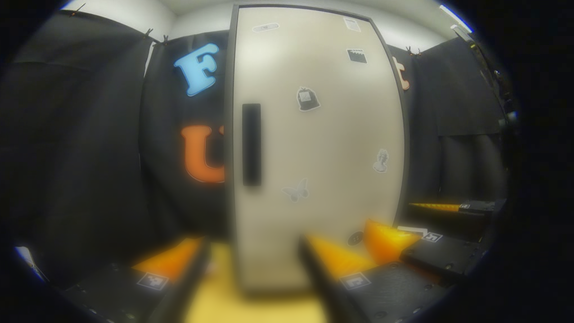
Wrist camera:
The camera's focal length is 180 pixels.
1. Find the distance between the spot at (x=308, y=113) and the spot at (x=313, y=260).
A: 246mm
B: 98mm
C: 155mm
A
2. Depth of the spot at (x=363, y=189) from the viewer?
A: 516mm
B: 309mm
B
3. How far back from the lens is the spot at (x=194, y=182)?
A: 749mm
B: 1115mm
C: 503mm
A
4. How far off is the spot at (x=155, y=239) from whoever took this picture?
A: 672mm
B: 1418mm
A
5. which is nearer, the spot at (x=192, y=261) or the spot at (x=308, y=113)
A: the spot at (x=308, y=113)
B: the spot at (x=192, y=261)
B
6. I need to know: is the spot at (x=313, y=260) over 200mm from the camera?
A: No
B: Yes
A
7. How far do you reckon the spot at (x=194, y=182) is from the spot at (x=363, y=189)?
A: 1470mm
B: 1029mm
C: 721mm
C
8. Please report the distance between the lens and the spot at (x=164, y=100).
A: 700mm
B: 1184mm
A
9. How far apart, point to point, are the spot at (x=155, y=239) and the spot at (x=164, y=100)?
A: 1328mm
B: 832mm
B
